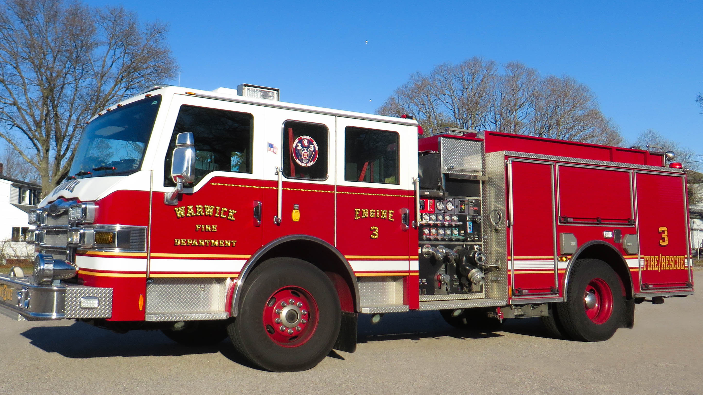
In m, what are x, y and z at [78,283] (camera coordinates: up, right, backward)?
(-0.75, -2.36, -5.29)

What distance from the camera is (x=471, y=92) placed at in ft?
121

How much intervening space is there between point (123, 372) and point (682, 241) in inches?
319

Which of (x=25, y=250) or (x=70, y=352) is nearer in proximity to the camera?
(x=70, y=352)

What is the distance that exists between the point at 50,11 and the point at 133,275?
91.9 ft

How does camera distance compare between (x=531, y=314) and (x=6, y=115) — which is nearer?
(x=531, y=314)

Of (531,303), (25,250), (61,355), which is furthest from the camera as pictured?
(25,250)

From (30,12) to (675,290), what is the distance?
29.1 meters

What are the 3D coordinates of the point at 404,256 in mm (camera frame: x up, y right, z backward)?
(-640, 571, -6717)

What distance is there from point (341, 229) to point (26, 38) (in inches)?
1084

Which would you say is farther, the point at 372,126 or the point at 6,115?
the point at 6,115

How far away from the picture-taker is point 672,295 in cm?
918

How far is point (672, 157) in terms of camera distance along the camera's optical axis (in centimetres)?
978

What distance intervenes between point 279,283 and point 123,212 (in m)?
1.56

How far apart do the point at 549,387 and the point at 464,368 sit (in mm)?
965

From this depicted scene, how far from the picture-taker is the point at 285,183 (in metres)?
6.03

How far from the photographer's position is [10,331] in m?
8.26

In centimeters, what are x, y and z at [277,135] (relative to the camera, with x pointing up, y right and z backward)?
(61, -73, -606)

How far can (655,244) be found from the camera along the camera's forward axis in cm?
903

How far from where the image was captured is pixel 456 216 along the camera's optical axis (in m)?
7.51

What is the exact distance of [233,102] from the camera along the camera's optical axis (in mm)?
5837

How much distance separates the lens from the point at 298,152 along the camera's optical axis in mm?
6185

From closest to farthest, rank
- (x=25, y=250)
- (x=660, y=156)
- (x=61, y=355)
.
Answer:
(x=61, y=355)
(x=660, y=156)
(x=25, y=250)
